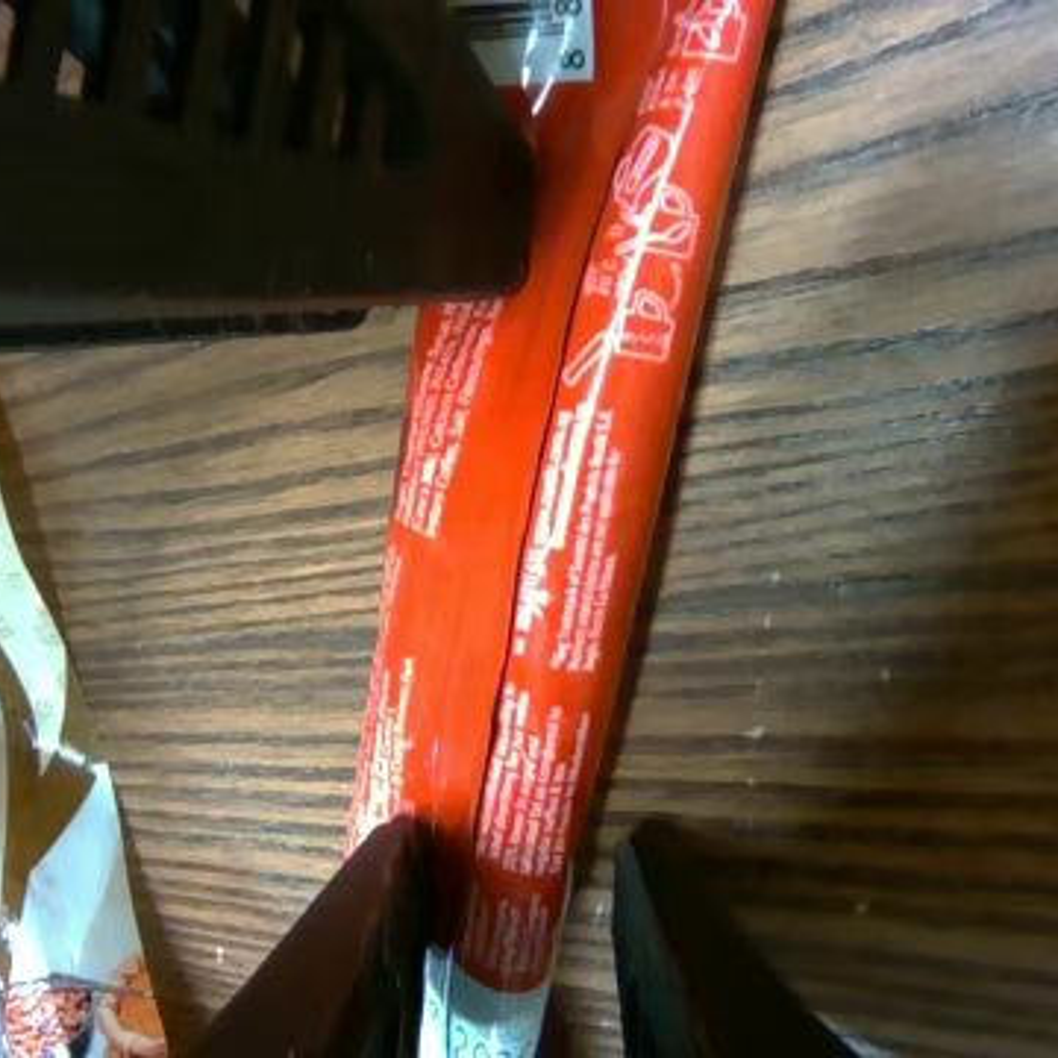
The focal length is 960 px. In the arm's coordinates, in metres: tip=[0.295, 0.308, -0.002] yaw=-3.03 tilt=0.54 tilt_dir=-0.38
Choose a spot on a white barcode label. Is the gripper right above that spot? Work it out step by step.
White barcode label: pixel (536, 48)
Where the gripper would land: (530, 875)
Gap right in the picture ~ -0.003 m
Gap up in the picture ~ 0.079 m
Picture right, in the arm's axes = (cos(yaw), sin(yaw)) = (cos(-3.03), sin(-3.03)) = (-0.994, -0.111)
Picture up, in the arm's axes = (-sin(yaw), cos(yaw)) = (0.111, -0.994)
Move = gap right * picture right + gap up * picture up = -0.003 * (-0.994, -0.111) + 0.079 * (0.111, -0.994) = (0.012, -0.078) m
Target = tip + move = (0.295, 0.308) + (0.012, -0.078) = (0.307, 0.230) m
Distance to move = sqrt(0.012**2 + (-0.078)**2) = 0.079 m
Lined up (within 0.02 m)? 0.079 >= 0.02, so no
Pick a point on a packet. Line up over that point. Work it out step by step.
Packet: pixel (551, 368)
Where the gripper would land: (530, 875)
Gap right in the picture ~ 0.003 m
Gap up in the picture ~ 0.050 m
Picture right, in the arm's axes = (cos(yaw), sin(yaw)) = (cos(-3.03), sin(-3.03)) = (-0.994, -0.111)
Picture up, in the arm's axes = (-sin(yaw), cos(yaw)) = (0.111, -0.994)
Move = gap right * picture right + gap up * picture up = 0.003 * (-0.994, -0.111) + 0.050 * (0.111, -0.994) = (0.003, -0.050) m
Target = tip + move = (0.295, 0.308) + (0.003, -0.050) = (0.298, 0.258) m
Distance to move = sqrt(0.003**2 + (-0.050)**2) = 0.050 m
Lined up already (within 0.02 m)? 0.050 >= 0.02, so no
